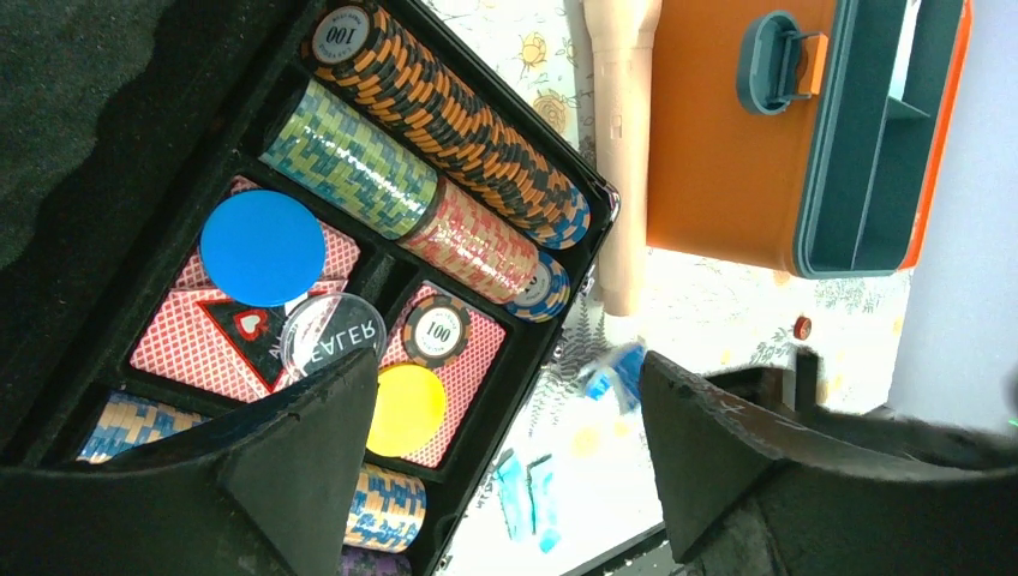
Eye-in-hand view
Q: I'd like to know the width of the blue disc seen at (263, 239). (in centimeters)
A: about 4.9 centimeters
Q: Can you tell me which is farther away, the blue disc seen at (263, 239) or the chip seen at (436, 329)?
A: the chip
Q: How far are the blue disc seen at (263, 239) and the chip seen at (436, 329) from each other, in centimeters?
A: about 9.6 centimeters
